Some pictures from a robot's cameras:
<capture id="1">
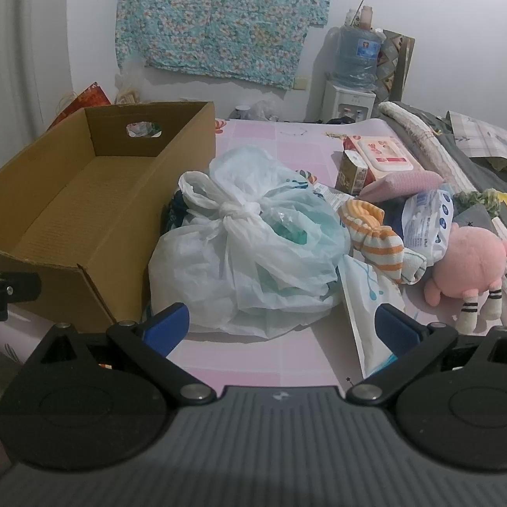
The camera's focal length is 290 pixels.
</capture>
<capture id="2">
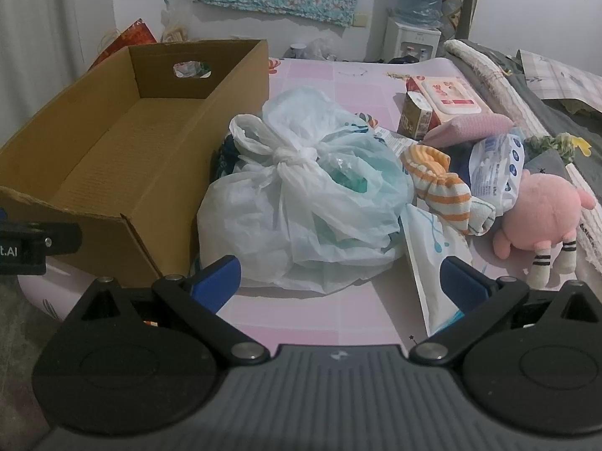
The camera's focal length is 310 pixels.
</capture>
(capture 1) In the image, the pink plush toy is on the right.
